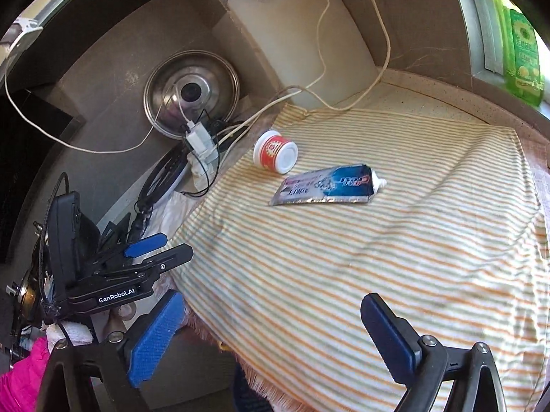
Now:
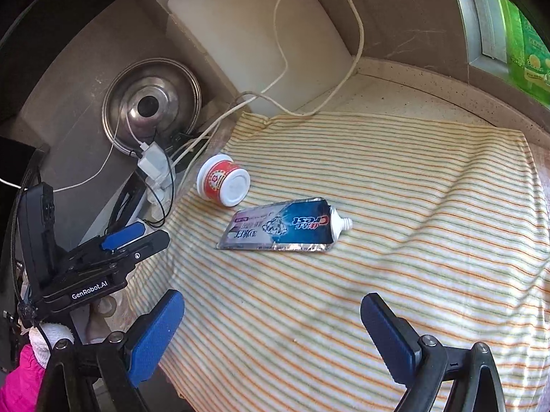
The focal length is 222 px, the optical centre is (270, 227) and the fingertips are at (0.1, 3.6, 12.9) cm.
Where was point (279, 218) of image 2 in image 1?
[329, 178]
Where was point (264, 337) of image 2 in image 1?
[320, 268]
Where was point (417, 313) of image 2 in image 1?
[443, 238]
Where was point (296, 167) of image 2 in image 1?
[336, 147]
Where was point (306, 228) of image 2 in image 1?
[351, 185]
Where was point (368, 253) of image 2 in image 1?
[400, 204]
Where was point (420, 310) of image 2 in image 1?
[444, 237]
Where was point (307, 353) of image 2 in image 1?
[363, 273]
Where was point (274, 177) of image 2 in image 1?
[317, 154]
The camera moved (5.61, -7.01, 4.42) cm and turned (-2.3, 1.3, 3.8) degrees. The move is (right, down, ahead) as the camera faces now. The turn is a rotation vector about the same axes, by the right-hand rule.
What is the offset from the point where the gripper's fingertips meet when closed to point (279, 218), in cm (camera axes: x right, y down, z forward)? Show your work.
In image 1: (329, 178)
Lens distortion: small
Corrected for the turn = (329, 178) rotated by (2.3, -1.3, -3.8) degrees = (321, 165)
Parallax in y = 165 - 218 = -53 px
Pixels from centre = 165 - 227 = -62 px
Depth = (focal length * move down - pixels from centre * move ahead) / parallax = (222 * (-7.01) - (-62) * 4.42) / (-53) = (-1556.22 - (-274.04)) / (-53) = -1282.18 / (-53) = 24.2 cm
Right of the camera = (x - centre x) * depth / focal length = (279 - 270) * 24.2 / 222 = 1.0 cm
Down from the camera = (y - centre y) * depth / focal length = (218 - 227) * 24.2 / 222 = -1.0 cm
Offset = (right, down, depth) - fingertips = (1.0, -1.0, 24.2) - (0.1, 3.6, 12.9) = (0.9, -4.6, 11.3) cm
Between the fingers? no
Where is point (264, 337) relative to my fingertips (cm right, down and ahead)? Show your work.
In image 1: (320, 268)
Lens distortion: too large to triangulate
Depth by eye: about 18.5 cm
Right of the camera: about -0.6 cm
Down from the camera: about 10.0 cm
Offset = (right, down, depth) - fingertips = (-0.6, 10.0, 18.5) - (0.1, 3.6, 12.9) = (-0.7, 6.4, 5.6) cm
Between the fingers? no
